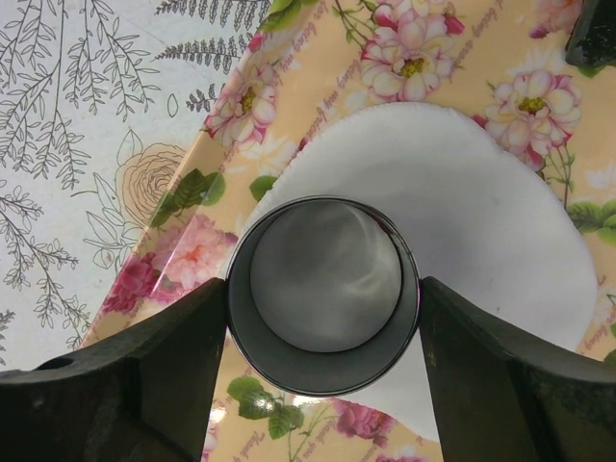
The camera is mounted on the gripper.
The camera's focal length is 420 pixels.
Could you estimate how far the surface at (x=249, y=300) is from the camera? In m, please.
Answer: about 0.17 m
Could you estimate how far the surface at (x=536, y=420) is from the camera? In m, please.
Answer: about 0.06 m
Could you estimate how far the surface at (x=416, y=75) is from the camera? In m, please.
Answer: about 0.17 m
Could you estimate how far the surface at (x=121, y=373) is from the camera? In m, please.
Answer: about 0.08 m
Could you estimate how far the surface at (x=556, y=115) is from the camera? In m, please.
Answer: about 0.16 m
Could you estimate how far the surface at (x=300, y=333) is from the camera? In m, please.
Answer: about 0.17 m
